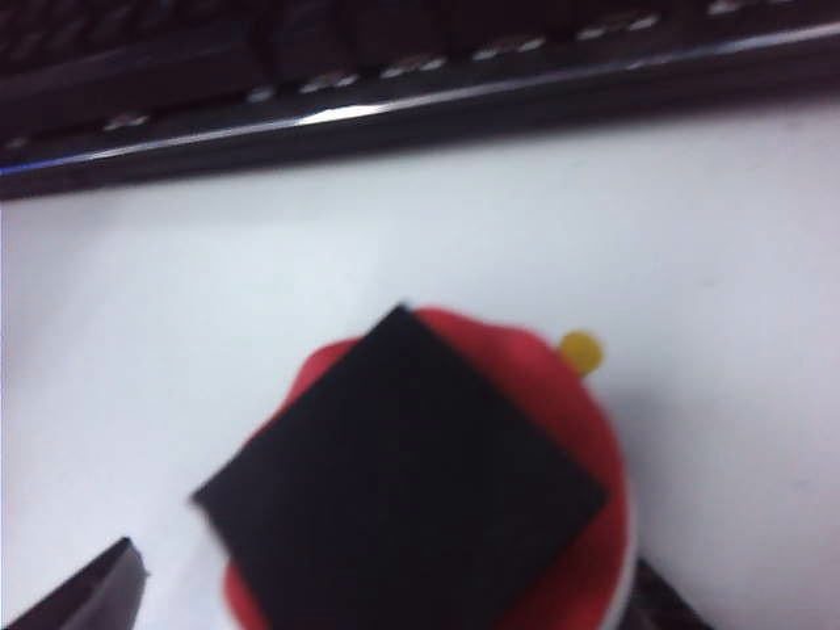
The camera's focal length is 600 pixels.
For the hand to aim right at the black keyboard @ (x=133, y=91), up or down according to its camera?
Up.
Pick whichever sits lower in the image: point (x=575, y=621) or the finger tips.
Point (x=575, y=621).
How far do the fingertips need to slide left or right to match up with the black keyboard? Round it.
Left by 3 inches.
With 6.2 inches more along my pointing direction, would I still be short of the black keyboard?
No.
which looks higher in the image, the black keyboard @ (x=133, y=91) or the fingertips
The black keyboard @ (x=133, y=91).
